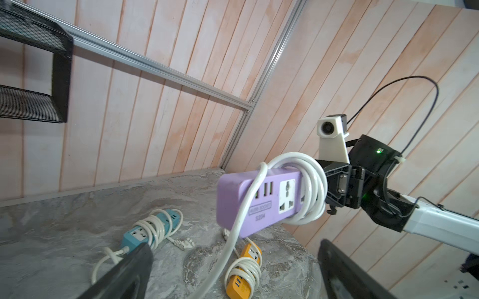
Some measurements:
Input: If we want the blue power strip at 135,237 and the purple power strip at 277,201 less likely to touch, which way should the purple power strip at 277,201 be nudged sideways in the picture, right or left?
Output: right
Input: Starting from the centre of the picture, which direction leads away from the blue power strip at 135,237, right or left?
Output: right
